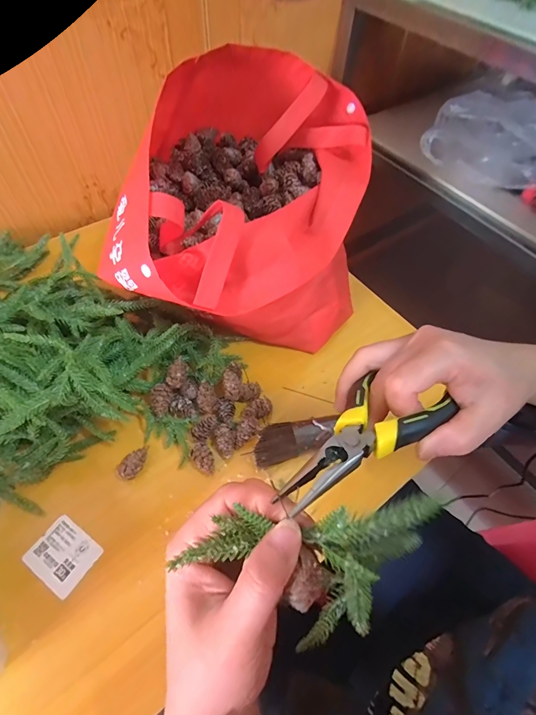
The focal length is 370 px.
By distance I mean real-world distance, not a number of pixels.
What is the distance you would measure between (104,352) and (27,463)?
0.13 meters

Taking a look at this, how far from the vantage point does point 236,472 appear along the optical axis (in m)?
0.40

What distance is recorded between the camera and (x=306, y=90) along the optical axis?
1.467 feet

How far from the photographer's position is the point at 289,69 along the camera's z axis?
45.9 centimetres

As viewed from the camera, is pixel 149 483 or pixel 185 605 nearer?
pixel 185 605

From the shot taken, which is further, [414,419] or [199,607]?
[414,419]

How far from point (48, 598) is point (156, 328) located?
268mm

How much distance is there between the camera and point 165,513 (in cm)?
37.2

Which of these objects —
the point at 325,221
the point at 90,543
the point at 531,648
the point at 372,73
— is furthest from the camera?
the point at 372,73

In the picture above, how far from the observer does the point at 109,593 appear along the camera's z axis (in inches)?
13.06

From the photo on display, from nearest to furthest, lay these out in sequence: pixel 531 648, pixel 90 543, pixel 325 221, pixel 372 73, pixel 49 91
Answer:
pixel 531 648 → pixel 90 543 → pixel 325 221 → pixel 49 91 → pixel 372 73

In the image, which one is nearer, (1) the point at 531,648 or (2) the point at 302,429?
(1) the point at 531,648

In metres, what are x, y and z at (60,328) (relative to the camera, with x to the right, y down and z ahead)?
(-0.219, -0.031, 0.389)

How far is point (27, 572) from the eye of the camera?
1.116ft

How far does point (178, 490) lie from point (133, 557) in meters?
0.07

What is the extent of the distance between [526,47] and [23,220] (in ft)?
2.29

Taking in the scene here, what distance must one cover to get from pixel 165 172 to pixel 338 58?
42.7 cm

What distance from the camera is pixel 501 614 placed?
219mm

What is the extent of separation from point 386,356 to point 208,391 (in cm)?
21.7

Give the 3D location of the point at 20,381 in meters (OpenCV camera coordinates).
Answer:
(-0.235, 0.023, 0.350)

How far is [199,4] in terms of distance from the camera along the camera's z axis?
1.618 ft

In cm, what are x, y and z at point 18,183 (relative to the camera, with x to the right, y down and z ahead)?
(-35.0, -24.5, 51.7)

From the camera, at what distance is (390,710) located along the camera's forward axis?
27.3 cm
